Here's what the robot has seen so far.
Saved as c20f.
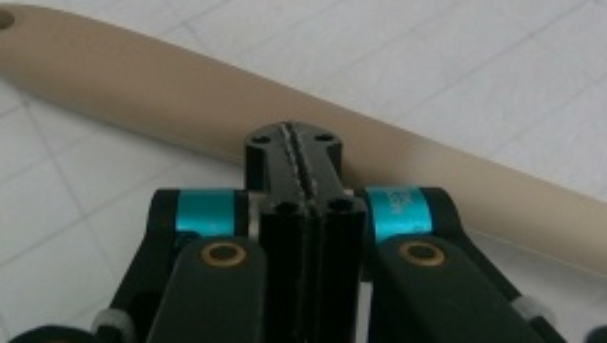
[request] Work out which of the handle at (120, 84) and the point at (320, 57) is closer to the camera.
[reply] The handle at (120, 84).
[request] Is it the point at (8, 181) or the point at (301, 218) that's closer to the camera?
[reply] The point at (301, 218).
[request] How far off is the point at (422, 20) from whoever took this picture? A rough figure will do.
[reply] About 145 millimeters.
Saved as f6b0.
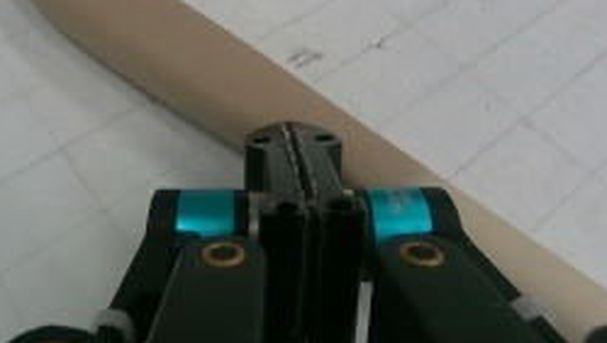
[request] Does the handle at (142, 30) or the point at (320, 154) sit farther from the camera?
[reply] The handle at (142, 30).
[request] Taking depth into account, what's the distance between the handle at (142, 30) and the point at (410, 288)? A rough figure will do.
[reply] About 81 millimeters.
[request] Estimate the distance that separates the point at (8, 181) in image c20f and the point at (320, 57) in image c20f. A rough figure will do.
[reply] About 83 millimeters.
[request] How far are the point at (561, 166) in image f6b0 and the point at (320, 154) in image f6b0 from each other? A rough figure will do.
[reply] About 72 millimeters.
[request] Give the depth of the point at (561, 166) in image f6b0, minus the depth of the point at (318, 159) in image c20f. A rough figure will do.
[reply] 47 millimeters.
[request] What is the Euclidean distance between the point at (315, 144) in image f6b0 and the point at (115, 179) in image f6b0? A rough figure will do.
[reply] About 50 millimeters.
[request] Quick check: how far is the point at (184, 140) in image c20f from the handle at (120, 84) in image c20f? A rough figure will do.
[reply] About 18 millimeters.
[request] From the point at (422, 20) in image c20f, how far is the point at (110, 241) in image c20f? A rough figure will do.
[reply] About 98 millimeters.
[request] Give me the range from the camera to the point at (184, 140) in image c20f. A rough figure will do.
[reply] About 102 millimeters.
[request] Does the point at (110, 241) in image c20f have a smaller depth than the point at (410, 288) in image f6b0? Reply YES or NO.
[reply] NO.
